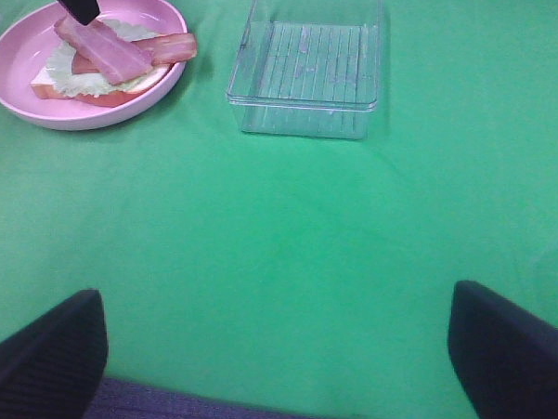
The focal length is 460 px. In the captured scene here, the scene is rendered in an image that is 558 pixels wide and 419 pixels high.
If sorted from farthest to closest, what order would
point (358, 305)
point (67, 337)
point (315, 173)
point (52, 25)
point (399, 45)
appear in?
point (52, 25)
point (399, 45)
point (315, 173)
point (358, 305)
point (67, 337)

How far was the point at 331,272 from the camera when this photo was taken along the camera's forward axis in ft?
1.138

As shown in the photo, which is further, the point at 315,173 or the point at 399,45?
the point at 399,45

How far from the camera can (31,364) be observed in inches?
3.36

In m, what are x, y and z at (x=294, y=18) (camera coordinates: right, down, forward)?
(0.018, -0.214, 0.517)

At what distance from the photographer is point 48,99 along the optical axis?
457mm

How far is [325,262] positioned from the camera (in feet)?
1.153

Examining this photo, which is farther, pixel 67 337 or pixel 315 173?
pixel 315 173

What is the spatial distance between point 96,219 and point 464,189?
0.303 m

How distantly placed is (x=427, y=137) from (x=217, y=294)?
22.8 cm

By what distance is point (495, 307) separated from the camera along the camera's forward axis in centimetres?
10.3

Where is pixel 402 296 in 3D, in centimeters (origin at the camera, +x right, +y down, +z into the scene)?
(8.8, 6.2, 33.4)

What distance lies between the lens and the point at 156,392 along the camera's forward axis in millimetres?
308

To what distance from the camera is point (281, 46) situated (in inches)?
19.30

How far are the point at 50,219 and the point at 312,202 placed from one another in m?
0.217

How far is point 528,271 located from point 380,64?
241 mm

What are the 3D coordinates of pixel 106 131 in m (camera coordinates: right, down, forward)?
(-0.164, -0.074, 0.438)

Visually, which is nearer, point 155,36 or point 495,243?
point 495,243

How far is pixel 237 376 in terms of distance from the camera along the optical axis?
0.311 metres

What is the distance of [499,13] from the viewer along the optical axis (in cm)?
49.9

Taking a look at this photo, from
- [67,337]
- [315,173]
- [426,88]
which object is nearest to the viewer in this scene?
[67,337]

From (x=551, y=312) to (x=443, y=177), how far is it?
12.6 centimetres

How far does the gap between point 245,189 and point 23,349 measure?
0.309 meters
